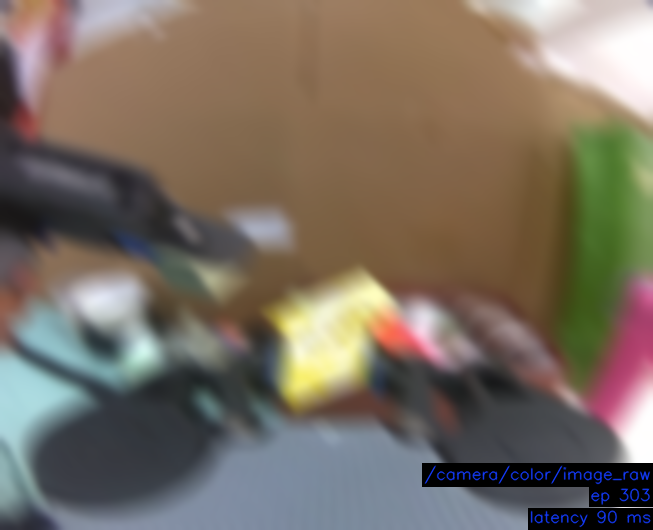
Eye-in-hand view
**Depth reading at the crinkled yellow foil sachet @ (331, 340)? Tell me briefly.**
Looks like 0.127 m.

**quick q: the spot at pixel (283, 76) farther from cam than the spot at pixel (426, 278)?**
no

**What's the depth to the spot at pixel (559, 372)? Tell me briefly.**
Maybe 0.210 m.

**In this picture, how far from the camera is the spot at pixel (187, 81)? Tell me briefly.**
Roughly 0.304 m.

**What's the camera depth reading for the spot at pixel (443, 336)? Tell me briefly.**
Somewhere near 0.276 m.

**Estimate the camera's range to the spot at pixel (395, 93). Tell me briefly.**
Approximately 0.305 m.

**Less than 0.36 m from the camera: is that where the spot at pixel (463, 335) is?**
yes

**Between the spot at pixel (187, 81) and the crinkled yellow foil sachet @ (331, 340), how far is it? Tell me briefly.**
Around 0.373 m.

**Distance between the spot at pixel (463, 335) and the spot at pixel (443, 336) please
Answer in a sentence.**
It comes to 0.028 m.

